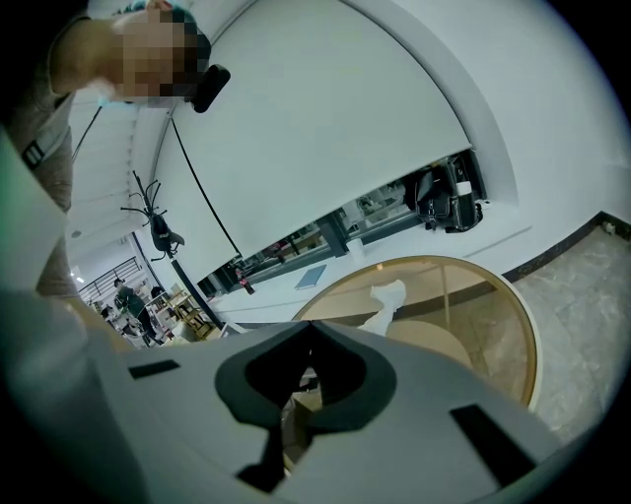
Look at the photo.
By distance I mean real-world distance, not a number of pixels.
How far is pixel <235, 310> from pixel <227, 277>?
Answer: 66.6 centimeters.
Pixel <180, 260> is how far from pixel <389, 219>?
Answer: 299.0 centimeters.
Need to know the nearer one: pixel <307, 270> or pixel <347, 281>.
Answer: Pixel <347, 281>.
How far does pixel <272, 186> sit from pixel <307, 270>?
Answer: 62.0 centimeters.
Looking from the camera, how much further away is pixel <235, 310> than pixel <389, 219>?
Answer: 49.1 centimeters.
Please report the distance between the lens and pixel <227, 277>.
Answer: 190.4 centimeters.
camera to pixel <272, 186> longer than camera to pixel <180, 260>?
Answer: Nope.
